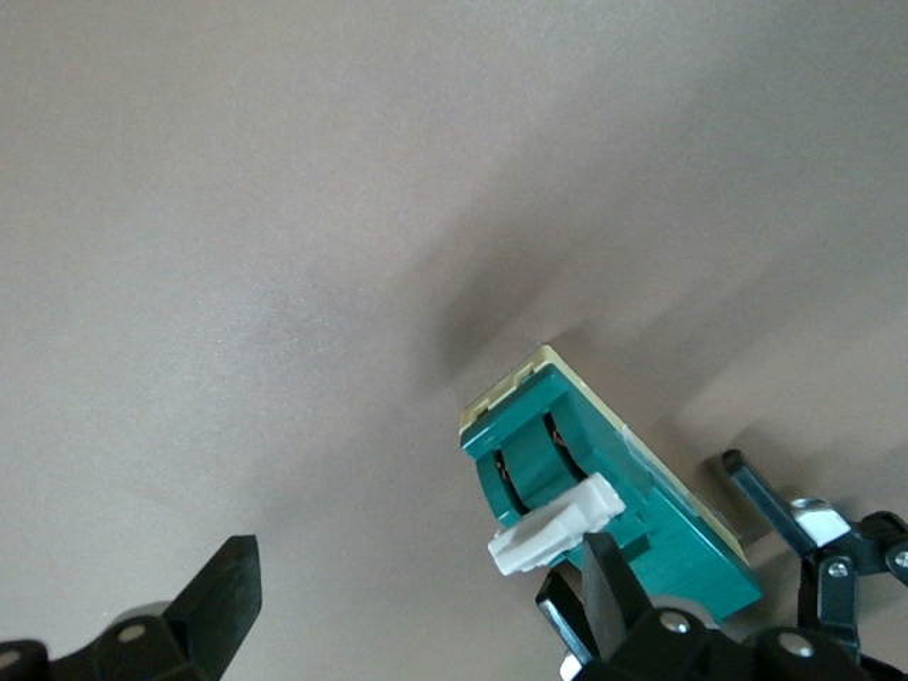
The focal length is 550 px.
So how long's the white toggle @ column 549, row 531?

I'd put the white toggle @ column 549, row 531 at 43 mm.

Looking at the white toggle @ column 549, row 531, how wide is it?

14 mm wide.

